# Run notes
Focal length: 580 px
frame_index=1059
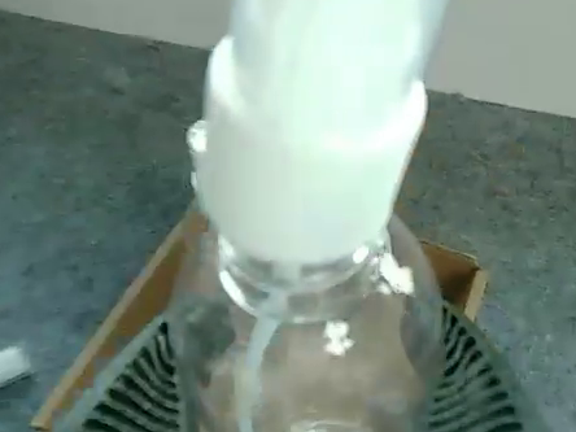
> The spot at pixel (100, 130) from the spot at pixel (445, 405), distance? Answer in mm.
Just about 354 millimeters.
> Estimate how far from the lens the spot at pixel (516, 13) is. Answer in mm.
I'd say 345 millimeters.
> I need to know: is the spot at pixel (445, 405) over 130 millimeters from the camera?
no
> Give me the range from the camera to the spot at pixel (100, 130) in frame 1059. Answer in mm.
Estimated at 403 millimeters.
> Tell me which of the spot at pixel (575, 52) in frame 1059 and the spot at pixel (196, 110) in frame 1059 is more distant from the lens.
It would be the spot at pixel (196, 110) in frame 1059.
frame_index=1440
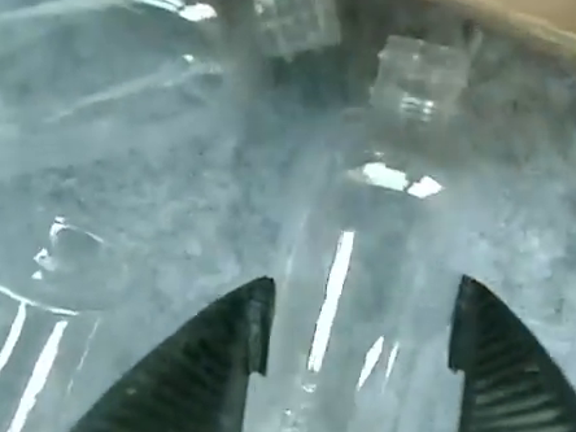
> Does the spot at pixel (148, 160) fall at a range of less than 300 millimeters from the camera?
yes
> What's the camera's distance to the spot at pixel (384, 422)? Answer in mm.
Around 155 millimeters.
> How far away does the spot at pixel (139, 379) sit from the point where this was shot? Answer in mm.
The spot at pixel (139, 379) sits about 94 millimeters away.
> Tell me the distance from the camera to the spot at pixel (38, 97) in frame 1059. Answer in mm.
Its depth is about 423 millimeters.
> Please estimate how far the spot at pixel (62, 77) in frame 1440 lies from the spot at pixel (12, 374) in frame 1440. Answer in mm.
It comes to 83 millimeters.
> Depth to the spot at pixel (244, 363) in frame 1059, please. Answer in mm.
It's about 93 millimeters away.
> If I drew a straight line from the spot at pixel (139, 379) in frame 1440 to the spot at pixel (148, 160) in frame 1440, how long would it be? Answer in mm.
approx 62 millimeters
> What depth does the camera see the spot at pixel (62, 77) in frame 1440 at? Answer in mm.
That's 136 millimeters.
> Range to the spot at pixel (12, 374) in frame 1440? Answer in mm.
Its depth is about 167 millimeters.
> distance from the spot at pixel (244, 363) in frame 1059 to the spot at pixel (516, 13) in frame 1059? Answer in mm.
It's about 327 millimeters.
